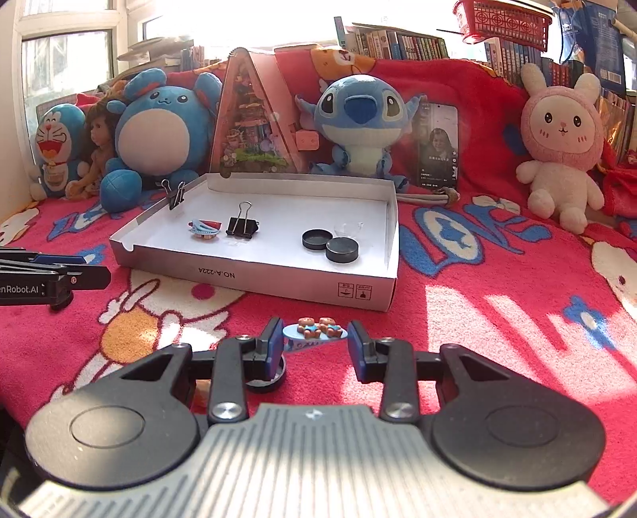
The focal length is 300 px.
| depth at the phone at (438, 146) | 46.6 cm |
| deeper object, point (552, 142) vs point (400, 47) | point (400, 47) |
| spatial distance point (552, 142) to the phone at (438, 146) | 21.0 cm |
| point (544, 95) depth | 33.4 cm |
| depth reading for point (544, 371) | 16.1 cm |
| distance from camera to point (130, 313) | 22.7 cm |
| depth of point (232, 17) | 62.7 cm |
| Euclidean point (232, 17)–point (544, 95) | 80.2 cm |
